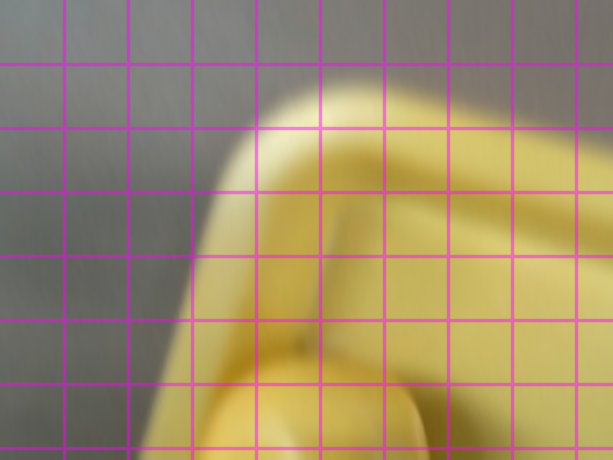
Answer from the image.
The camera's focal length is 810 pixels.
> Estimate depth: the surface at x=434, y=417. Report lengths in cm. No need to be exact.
roughly 22 cm
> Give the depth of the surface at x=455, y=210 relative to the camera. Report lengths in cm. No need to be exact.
roughly 22 cm
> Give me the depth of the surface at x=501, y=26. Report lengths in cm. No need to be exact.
roughly 21 cm
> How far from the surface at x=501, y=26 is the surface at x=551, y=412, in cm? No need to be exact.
roughly 10 cm
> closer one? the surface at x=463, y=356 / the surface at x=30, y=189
the surface at x=463, y=356
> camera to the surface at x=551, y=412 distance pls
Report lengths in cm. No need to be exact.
roughly 21 cm
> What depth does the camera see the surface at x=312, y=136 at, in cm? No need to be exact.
roughly 21 cm
